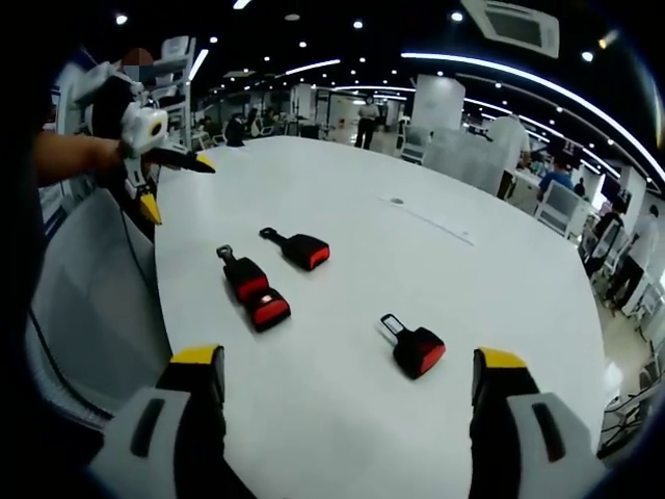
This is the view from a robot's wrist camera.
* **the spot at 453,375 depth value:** 0.206 m
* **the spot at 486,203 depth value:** 0.720 m
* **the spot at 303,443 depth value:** 0.146 m
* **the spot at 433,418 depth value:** 0.166 m
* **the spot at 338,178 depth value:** 0.730 m
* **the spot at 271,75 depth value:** 5.203 m
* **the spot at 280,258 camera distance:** 0.359 m
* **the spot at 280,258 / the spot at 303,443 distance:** 0.280 m
